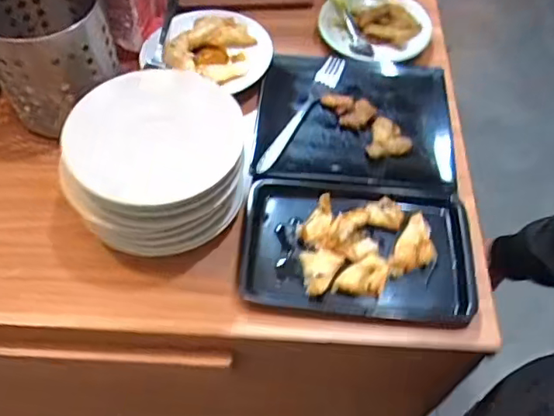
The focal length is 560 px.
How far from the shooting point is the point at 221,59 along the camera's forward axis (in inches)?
25.86

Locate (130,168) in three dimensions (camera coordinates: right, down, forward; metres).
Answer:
(-0.118, -0.032, 0.451)

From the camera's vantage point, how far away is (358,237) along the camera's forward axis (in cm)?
50.9

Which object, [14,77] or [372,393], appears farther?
[372,393]

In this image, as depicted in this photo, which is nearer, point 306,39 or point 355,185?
point 355,185

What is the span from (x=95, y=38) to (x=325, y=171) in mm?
254

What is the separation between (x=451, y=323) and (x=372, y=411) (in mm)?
692

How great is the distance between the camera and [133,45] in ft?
2.06

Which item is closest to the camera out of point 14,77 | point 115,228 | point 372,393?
point 115,228

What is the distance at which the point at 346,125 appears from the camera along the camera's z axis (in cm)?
58.9

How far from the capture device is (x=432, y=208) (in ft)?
1.77

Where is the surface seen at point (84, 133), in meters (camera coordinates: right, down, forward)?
(-0.155, -0.060, 0.449)

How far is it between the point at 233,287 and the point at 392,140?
22.5 centimetres

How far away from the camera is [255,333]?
0.48 metres

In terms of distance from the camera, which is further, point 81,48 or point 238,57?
point 238,57

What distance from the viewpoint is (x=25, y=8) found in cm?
57.3

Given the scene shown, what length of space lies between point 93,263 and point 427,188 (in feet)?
1.06

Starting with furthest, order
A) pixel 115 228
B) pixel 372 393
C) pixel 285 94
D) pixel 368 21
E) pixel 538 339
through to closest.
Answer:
1. pixel 372 393
2. pixel 538 339
3. pixel 368 21
4. pixel 285 94
5. pixel 115 228

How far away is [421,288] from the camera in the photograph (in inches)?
19.67

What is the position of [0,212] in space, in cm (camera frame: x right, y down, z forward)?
(-26.6, 0.4, 53.6)

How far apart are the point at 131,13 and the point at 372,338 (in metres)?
0.43

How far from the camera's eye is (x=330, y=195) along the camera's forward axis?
53.6 centimetres

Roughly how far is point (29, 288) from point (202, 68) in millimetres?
297
